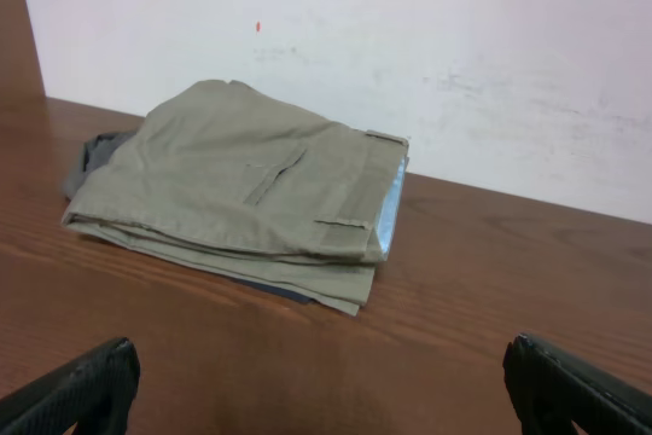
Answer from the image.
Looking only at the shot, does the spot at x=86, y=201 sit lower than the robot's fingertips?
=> No.
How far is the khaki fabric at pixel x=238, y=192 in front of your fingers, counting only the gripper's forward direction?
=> About 26.5 centimeters, forward only.
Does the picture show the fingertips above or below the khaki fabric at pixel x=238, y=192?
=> In the picture, the fingertips are below the khaki fabric at pixel x=238, y=192.
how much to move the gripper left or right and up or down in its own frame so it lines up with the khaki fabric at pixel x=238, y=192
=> Move the gripper 7.7 centimeters left and 6.6 centimeters down.
